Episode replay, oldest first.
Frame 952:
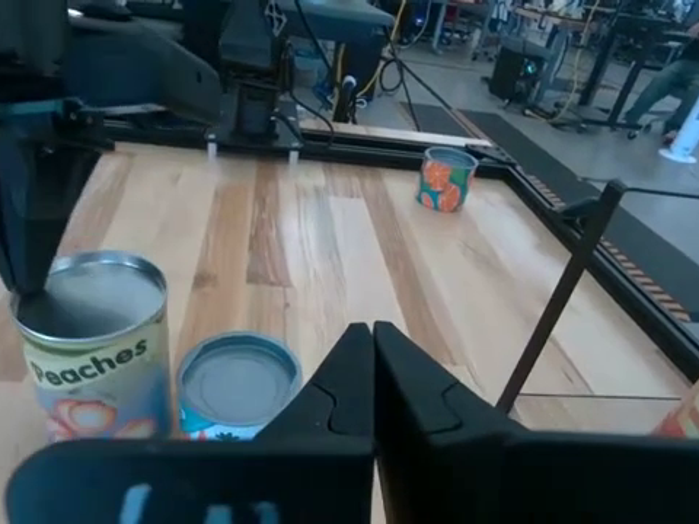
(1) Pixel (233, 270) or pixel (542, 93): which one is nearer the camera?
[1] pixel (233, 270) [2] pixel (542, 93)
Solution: 1
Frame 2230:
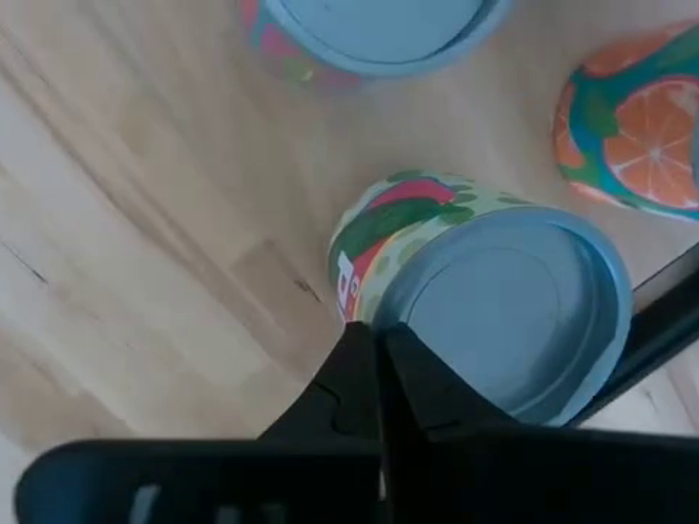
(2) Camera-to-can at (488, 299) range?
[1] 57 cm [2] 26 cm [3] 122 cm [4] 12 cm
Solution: 4
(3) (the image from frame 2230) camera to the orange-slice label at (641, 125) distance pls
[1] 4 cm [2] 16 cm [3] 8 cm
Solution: 2
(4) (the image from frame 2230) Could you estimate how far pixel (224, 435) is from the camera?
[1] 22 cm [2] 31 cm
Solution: 1
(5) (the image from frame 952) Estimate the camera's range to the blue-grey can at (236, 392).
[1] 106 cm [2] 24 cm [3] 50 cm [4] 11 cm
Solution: 2
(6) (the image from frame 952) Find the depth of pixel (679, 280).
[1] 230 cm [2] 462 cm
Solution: 1
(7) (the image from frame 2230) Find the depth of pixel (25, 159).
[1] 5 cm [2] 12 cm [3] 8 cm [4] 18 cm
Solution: 4
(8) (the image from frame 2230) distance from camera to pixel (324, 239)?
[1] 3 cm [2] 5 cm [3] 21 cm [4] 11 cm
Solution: 3
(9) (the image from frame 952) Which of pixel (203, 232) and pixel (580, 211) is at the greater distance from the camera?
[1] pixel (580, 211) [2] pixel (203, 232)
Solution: 1
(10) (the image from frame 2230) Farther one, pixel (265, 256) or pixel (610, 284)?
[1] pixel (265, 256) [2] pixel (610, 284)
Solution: 1
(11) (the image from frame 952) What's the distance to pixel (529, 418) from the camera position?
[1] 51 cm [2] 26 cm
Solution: 2
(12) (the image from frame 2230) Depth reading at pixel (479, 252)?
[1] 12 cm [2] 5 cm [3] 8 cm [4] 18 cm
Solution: 1
